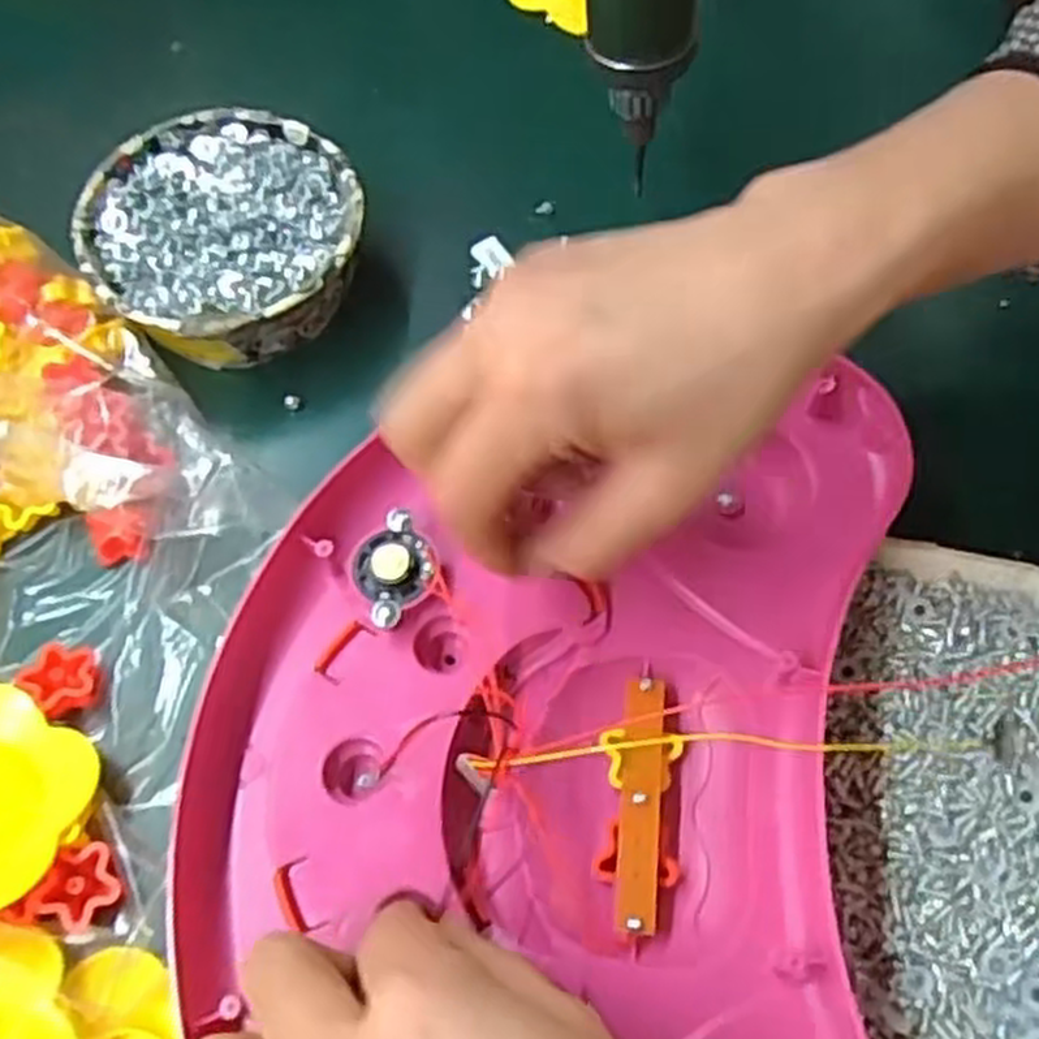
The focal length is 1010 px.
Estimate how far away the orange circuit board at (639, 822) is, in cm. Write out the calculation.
Edges: (650, 679), (632, 936)
Actual span ≈ 8.2 cm
Span in pixels = √((650 - 632)² + (936 - 679)²) = 258 px
Distance = focal length · actual span / span in pixels = 1010 · 8.2 / 258 = 32.1 cm
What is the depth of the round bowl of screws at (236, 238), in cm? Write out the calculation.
Edges: (70, 234), (362, 234)
Actual span ≈ 12.7 cm
Span in pixels = 362 - 70 = 292 px
Distance = focal length · actual span / span in pixels = 1010 · 12.7 / 292 = 43.9 cm
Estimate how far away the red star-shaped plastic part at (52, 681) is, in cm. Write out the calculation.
Edges: (38, 707), (95, 652)
Actual span ≈ 2.9 cm
Span in pixels = √((95 - 38)² + (707 - 652)²) = 79 px
Distance = focal length · actual span / span in pixels = 1010 · 2.9 / 79 = 37.1 cm
